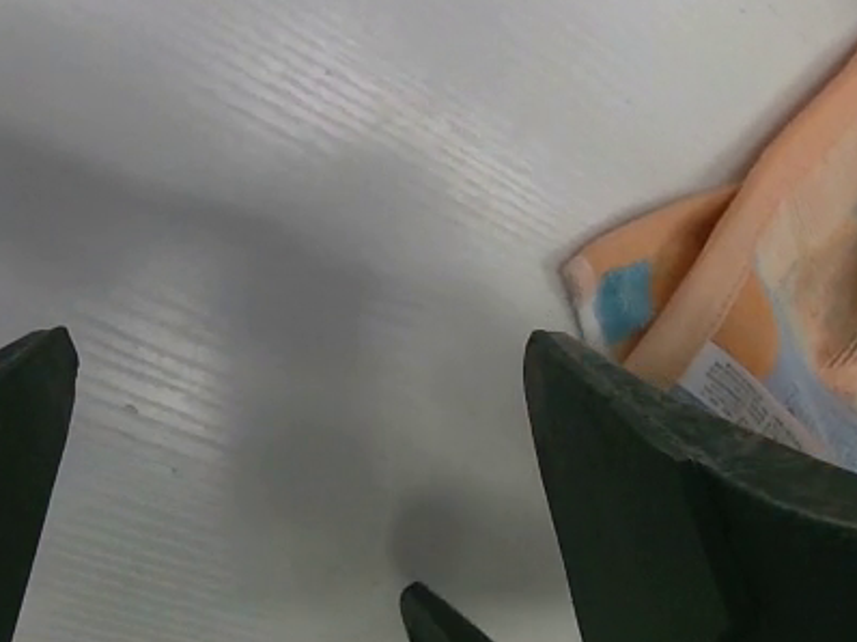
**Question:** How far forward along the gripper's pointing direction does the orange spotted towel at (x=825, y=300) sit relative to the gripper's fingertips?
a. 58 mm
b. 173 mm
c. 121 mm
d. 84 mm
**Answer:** d

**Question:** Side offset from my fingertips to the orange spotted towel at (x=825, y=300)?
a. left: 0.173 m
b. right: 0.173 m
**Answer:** b

